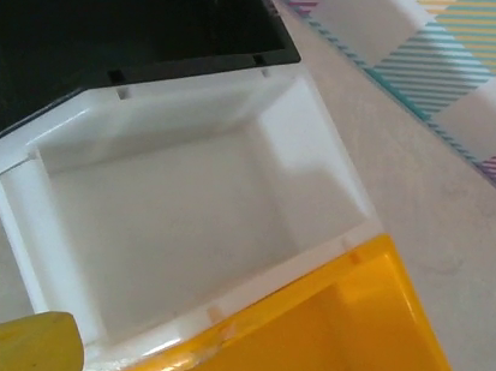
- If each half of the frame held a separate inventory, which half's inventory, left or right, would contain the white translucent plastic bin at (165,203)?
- left
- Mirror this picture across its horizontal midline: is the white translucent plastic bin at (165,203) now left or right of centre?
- left
